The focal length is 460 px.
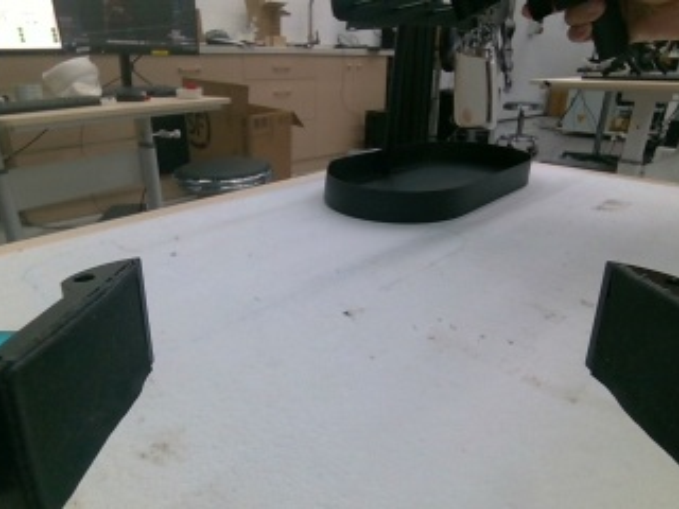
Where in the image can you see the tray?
[425, 185]

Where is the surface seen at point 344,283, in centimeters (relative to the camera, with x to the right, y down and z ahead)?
(0.3, 1.9, 30.7)

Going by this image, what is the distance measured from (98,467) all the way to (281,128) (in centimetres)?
226.4

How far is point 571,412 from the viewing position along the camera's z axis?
7.80 inches

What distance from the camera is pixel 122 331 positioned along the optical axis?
0.077m

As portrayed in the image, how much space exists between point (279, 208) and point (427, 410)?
0.296 metres

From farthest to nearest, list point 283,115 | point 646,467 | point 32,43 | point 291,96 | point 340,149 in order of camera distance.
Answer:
point 340,149 > point 291,96 > point 283,115 > point 32,43 > point 646,467

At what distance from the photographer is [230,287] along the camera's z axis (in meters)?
0.299

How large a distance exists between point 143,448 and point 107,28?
1884 mm

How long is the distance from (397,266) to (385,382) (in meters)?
0.131

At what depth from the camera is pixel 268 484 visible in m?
0.161

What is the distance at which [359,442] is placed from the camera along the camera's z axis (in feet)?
0.592

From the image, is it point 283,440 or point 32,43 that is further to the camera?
point 32,43

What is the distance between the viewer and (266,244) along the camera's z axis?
0.369 meters

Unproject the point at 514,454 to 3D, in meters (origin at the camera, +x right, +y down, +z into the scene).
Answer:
(0.066, 0.076, 0.177)

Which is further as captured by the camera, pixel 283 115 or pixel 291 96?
pixel 291 96

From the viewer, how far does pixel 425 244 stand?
37.3cm

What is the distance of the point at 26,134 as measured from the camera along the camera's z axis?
1.968 metres
